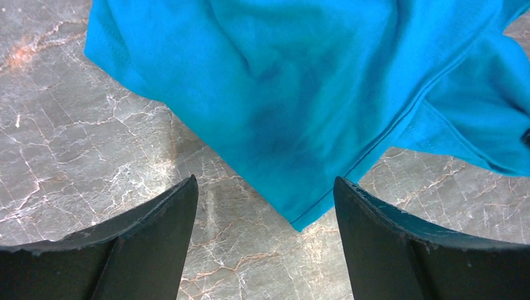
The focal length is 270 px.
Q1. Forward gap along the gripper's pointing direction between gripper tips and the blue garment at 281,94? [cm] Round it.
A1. 5

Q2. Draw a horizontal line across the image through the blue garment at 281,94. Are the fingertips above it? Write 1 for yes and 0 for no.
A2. 0

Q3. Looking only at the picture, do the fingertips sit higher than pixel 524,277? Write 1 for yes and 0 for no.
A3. 1

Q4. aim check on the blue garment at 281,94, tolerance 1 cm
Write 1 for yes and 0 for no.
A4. 0

